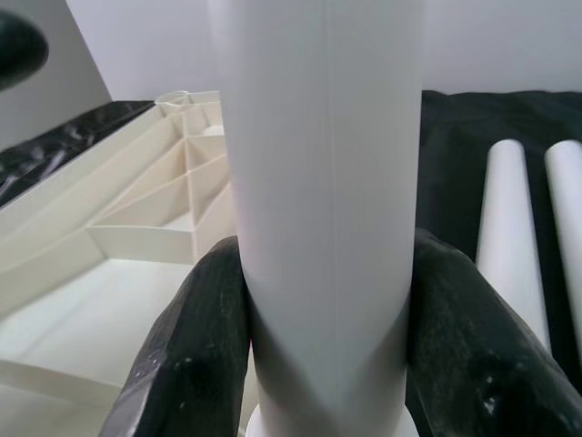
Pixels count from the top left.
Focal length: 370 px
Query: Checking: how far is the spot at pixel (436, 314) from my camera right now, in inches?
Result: About 2.6 inches from the camera.
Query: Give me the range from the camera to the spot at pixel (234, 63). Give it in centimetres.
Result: It's roughly 6.0 centimetres from the lens.
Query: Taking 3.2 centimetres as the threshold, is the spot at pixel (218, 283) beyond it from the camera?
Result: yes
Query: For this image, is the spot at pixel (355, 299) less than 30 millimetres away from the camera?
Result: no
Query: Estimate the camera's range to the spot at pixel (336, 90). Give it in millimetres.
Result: Somewhere near 56 millimetres.
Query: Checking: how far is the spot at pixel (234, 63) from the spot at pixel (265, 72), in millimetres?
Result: I get 6 millimetres.
